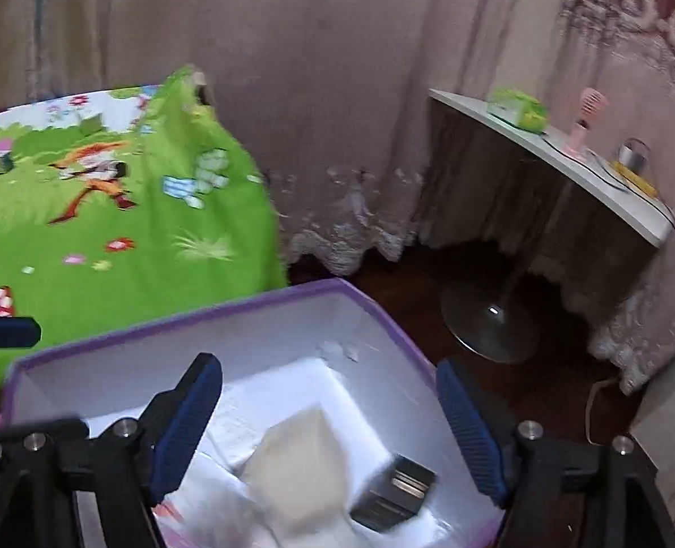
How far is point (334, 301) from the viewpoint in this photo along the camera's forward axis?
315 mm

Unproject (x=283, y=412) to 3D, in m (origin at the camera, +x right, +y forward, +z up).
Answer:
(-0.052, 0.317, -0.135)

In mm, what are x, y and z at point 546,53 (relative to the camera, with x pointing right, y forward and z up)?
(786, 927, 810)

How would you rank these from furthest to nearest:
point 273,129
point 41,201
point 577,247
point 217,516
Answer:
point 577,247 → point 273,129 → point 41,201 → point 217,516

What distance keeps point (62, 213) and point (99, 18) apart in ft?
1.52

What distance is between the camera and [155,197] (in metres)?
0.35

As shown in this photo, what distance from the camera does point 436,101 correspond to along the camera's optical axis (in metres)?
0.86

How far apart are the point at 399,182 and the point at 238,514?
0.95m

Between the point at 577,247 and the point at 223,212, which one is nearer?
the point at 223,212

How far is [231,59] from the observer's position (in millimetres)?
608

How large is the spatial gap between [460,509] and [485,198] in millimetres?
1297

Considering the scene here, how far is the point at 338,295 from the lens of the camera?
0.31 metres

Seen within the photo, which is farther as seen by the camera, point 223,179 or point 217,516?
point 223,179

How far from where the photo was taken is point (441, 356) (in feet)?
3.46

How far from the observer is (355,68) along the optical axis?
69.9 centimetres

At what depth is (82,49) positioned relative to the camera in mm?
446

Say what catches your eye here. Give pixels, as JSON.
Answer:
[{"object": "cream carton", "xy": [302, 472]}, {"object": "purple-rimmed box", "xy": [381, 308]}]

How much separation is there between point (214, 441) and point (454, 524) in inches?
8.75
